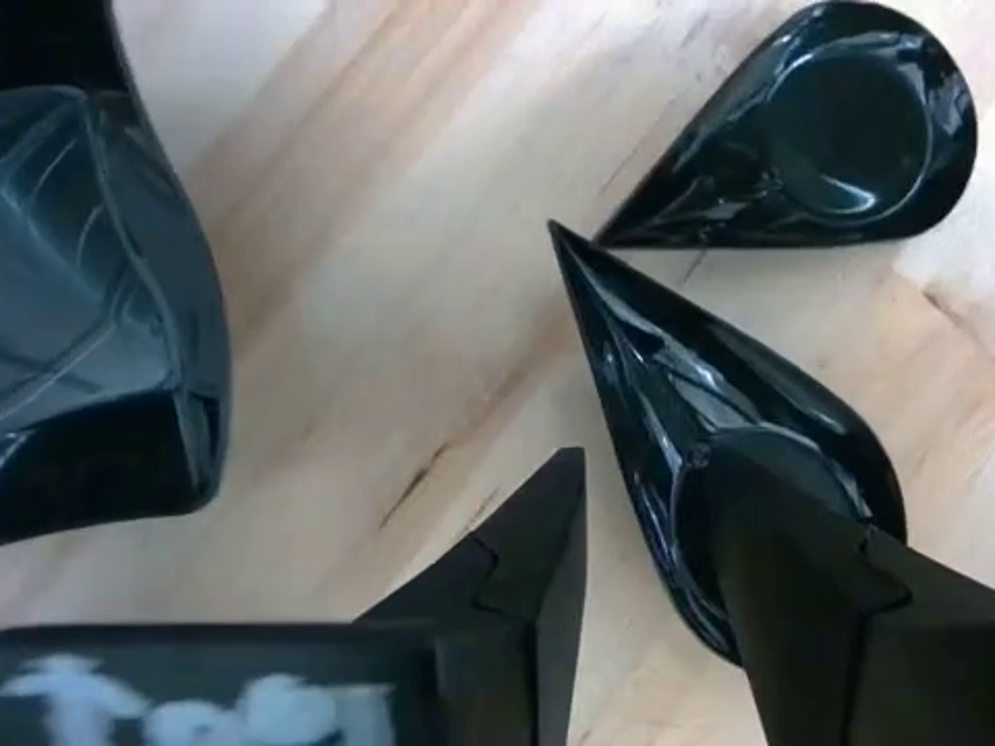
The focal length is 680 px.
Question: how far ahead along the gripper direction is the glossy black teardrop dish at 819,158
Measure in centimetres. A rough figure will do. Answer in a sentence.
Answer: The along-axis distance from the fingertips to the glossy black teardrop dish at 819,158 works out to 5 cm.

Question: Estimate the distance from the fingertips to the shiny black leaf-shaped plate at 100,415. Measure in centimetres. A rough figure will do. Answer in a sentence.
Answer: Distance from the claw tips to the shiny black leaf-shaped plate at 100,415 is estimated at 8 cm.

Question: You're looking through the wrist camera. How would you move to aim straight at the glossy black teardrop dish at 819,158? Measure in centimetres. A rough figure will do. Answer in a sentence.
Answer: In the wrist camera view, aligning the jaws with the glossy black teardrop dish at 819,158 takes a move of 3 cm right and 5 cm up.

